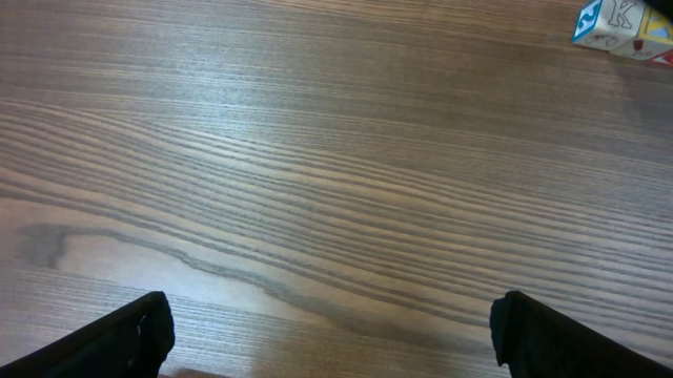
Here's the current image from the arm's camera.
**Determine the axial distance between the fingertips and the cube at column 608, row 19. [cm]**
20.9

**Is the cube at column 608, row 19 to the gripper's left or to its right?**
right

